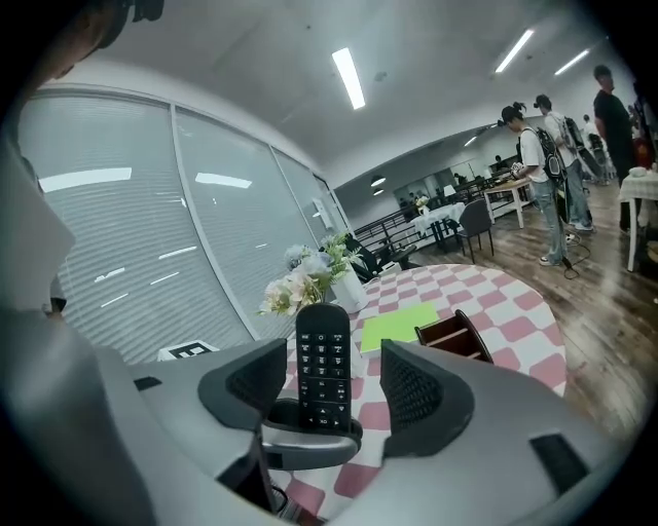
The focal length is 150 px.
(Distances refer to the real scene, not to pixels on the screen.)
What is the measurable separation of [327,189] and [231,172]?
2644 millimetres

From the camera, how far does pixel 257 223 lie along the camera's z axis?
0.943 metres

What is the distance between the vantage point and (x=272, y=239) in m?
1.024

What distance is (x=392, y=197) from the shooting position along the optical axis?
377.9cm

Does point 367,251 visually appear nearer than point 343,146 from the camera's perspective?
Yes

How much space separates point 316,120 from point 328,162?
1100mm

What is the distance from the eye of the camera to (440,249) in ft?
8.616

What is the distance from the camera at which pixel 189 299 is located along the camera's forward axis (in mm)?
457

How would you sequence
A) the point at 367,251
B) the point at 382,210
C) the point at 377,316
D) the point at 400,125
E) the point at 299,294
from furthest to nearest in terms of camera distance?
the point at 382,210, the point at 400,125, the point at 367,251, the point at 377,316, the point at 299,294

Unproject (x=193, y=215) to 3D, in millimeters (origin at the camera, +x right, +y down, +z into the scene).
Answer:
(-614, -222, 555)

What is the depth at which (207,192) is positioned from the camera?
64.9cm

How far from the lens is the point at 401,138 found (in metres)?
2.576

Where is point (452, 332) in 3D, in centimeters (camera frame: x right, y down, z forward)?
(25.6, 14.2, 25.8)

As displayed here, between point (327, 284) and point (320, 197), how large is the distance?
2347 mm

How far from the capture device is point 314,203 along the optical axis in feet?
6.562

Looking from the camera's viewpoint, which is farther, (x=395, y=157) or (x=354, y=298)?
(x=395, y=157)

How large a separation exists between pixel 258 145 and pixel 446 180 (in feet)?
14.880

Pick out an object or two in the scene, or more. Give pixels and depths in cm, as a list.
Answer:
- remote (323, 360): 10.0 cm
- container (452, 334): 22.5 cm
